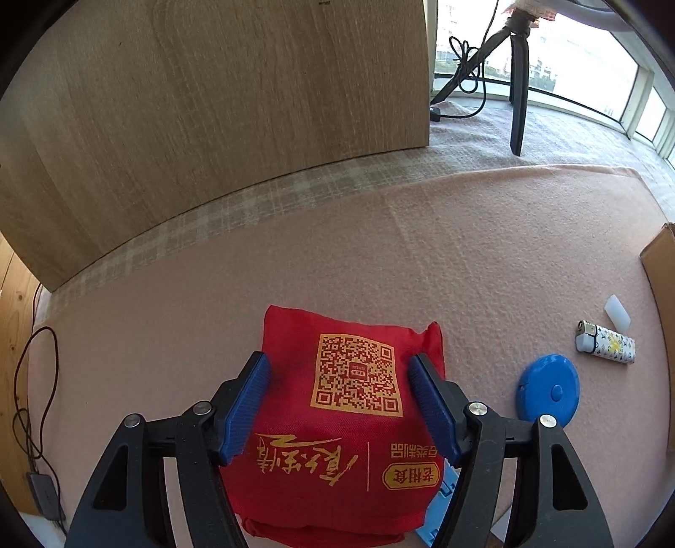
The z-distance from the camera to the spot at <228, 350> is 6.0 inches.
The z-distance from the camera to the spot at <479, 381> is 5.0 inches.
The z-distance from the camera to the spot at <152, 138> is 5.9 inches.
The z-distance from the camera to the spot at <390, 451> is 3.4 inches.
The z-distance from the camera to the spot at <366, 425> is 3.6 inches.
